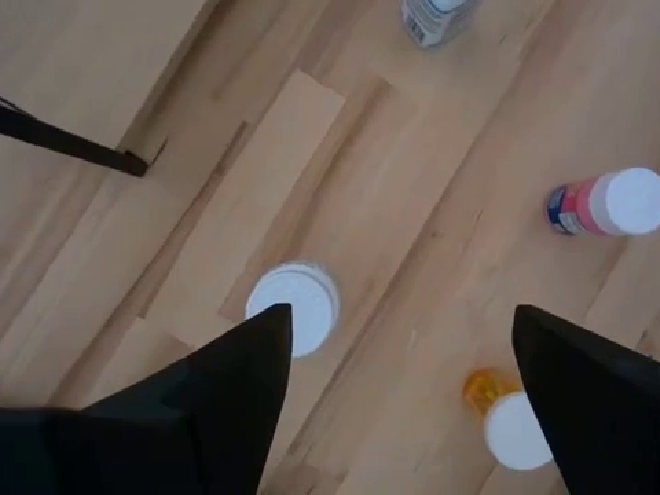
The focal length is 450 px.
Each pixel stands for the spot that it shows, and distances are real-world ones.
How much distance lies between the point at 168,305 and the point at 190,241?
4.8 centimetres

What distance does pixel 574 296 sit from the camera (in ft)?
1.035

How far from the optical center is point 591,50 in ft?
1.022

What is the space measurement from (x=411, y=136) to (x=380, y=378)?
0.577 ft

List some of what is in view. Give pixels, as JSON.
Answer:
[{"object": "white-capped bottle", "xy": [294, 305]}]

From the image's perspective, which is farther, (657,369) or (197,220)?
(197,220)

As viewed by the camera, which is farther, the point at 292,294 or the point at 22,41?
the point at 22,41

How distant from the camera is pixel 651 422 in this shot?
0.194 feet

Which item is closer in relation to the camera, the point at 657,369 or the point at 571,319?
the point at 657,369

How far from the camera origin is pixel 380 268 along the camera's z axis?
318 millimetres

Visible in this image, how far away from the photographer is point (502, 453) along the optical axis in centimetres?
25.3

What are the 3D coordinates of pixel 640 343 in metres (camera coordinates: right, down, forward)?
(0.235, 0.072, 0.315)

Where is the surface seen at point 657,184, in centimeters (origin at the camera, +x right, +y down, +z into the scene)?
(18.6, -3.6, 23.5)

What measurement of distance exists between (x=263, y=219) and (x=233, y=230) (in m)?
0.022

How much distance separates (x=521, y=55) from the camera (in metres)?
0.313

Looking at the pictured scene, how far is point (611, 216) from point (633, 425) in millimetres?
213

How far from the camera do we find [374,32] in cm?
31.5

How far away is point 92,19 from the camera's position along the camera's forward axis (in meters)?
0.274
